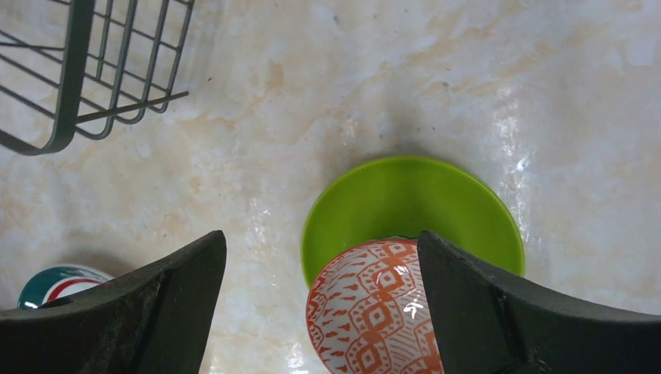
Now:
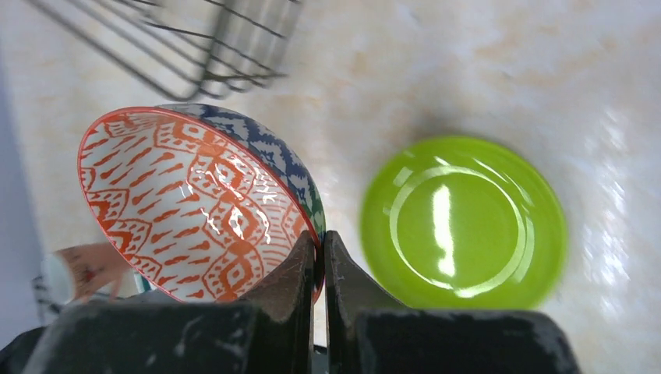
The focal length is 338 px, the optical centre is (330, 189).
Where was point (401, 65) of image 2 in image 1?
[326, 76]
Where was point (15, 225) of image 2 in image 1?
out of view
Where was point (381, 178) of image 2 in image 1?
[321, 209]
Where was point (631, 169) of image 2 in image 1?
[572, 174]
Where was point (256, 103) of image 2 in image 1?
[155, 129]
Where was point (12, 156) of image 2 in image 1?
out of view
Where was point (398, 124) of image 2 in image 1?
[332, 144]
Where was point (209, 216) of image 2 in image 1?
hidden
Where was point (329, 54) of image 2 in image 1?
[238, 67]
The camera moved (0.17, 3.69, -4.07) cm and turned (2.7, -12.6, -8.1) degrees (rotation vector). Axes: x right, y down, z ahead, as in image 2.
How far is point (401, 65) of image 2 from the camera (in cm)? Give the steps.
Same point in image 1: (326, 76)
Lens distortion: small
Without the rotation = (326, 76) rotated by (-2.7, 12.6, 8.1) degrees = (416, 97)
Disparity in y = 97 - 65 = 32 px
Pixels from centre = 97 - 189 = -92 px
Depth = (focal length * move down - pixels from centre * move ahead) / disparity = (338 * 3.69 - (-92) * (-4.07)) / 32 = (1247.22 - 374.44) / 32 = 872.78 / 32 = 27.3 cm
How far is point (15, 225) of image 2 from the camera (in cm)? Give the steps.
Same point in image 1: out of view, so can't triangulate
Estimated depth ≈ 65.3 cm
